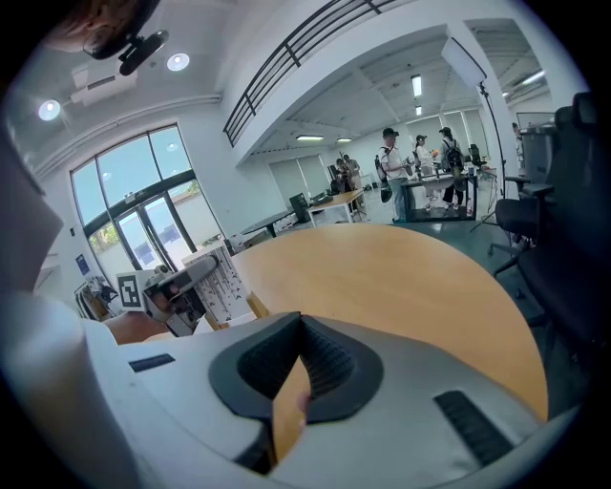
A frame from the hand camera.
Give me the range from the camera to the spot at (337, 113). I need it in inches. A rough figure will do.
approx. 110 in

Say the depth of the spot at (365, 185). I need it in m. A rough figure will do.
approx. 5.52 m

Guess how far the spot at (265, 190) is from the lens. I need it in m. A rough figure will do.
approx. 4.41 m

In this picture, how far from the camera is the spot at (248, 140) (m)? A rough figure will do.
approx. 2.77 m

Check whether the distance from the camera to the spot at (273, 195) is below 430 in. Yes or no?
yes

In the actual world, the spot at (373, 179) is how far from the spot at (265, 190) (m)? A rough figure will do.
approx. 4.19 m

